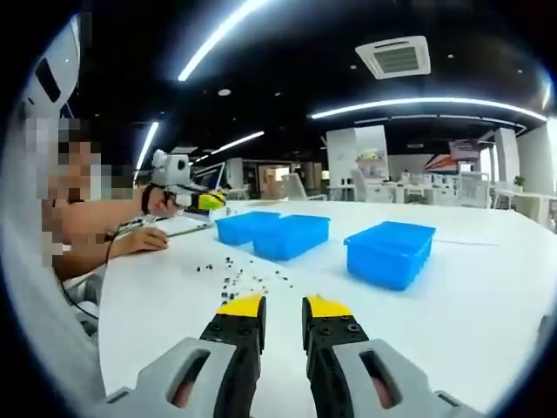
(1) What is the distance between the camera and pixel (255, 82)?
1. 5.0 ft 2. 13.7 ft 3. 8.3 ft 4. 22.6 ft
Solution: 3
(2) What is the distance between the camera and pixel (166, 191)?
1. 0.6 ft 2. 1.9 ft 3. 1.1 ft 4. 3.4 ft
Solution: 3
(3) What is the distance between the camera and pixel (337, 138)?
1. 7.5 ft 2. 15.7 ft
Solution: 2
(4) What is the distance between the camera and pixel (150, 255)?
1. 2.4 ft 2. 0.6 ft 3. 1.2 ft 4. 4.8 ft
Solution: 3
